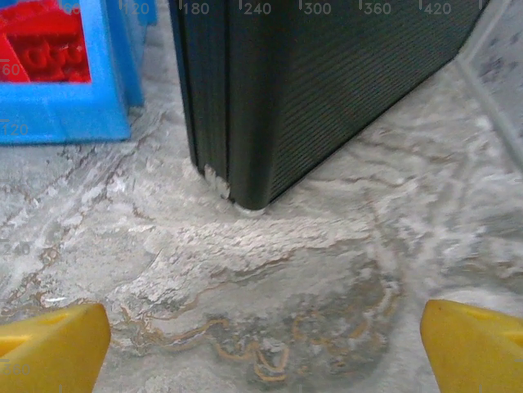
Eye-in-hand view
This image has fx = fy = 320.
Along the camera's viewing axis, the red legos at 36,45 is 0.231m out.
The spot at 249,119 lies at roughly 0.136m from the camera.
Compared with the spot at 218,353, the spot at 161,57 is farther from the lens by 0.146m.
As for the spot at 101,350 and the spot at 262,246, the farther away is the spot at 262,246.
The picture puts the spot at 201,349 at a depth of 0.163m.
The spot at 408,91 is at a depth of 0.265m.
